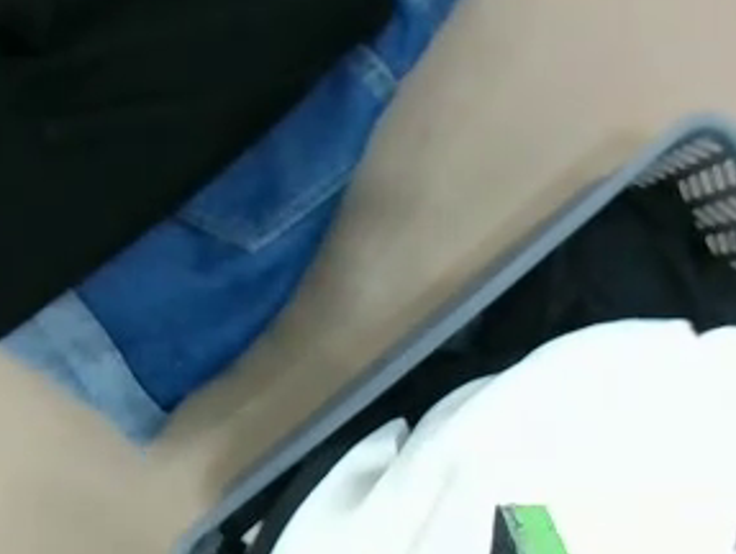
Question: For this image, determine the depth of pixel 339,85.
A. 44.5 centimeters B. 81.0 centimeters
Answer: A.

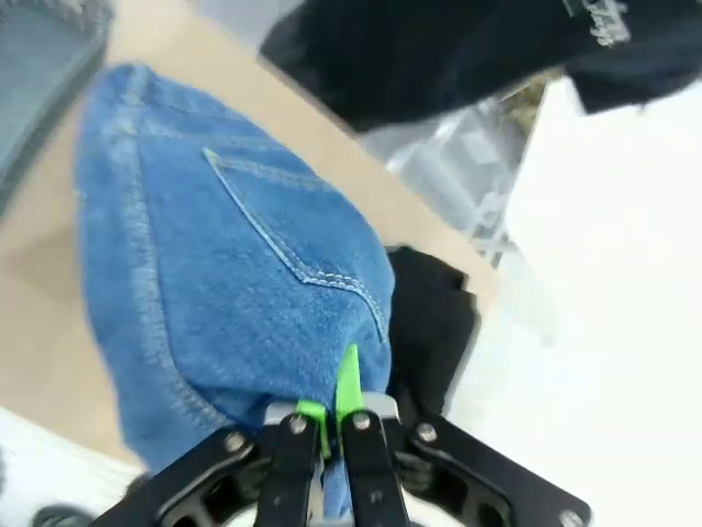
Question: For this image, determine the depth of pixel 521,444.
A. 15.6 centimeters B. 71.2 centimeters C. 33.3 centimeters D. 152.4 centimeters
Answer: D.

